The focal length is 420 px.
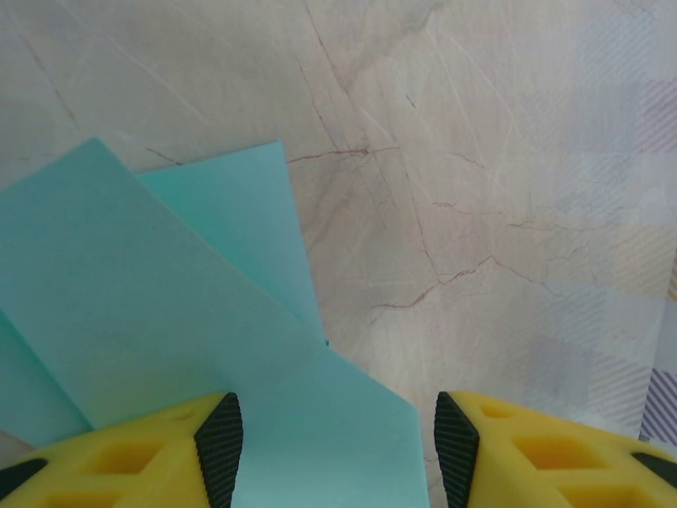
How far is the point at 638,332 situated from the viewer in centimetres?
37.7

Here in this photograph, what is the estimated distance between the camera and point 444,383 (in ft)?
0.52

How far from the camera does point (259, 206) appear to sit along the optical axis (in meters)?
0.09

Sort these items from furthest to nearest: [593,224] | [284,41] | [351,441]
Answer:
[593,224], [351,441], [284,41]

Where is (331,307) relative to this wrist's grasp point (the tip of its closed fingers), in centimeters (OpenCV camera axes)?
(-0.1, -2.1, 1.8)

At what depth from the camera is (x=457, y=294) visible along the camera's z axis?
0.15 m

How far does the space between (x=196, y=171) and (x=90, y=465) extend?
0.05 metres

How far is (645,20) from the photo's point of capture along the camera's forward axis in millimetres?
247

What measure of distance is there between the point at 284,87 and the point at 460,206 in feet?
0.26

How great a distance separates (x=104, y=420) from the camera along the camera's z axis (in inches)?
2.95

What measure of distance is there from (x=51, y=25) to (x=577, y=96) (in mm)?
213

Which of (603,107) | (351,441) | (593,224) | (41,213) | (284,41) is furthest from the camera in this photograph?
(593,224)

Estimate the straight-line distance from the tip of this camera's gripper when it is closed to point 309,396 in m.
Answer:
0.01

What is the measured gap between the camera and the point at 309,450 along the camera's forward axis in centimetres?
10.7

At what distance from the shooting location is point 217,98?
81 millimetres

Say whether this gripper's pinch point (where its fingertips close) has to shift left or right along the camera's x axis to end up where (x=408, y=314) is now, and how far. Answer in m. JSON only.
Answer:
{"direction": "right", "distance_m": 0.024}

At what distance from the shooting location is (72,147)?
0.217 ft

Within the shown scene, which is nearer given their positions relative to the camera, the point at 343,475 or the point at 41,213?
the point at 41,213

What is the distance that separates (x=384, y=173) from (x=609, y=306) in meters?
0.27

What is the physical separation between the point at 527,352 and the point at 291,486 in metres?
0.15

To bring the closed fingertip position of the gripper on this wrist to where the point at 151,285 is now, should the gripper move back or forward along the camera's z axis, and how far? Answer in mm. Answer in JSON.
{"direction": "back", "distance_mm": 17}

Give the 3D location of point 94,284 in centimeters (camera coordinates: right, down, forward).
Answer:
(-4.0, 0.5, 7.0)

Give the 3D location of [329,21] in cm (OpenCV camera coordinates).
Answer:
(-0.1, -5.4, 9.5)

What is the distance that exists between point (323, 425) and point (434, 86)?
0.10m

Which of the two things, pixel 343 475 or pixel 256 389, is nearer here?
pixel 256 389

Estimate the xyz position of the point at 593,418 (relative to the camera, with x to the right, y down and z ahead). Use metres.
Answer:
(0.204, 0.127, 0.320)

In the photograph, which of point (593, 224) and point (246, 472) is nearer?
point (246, 472)
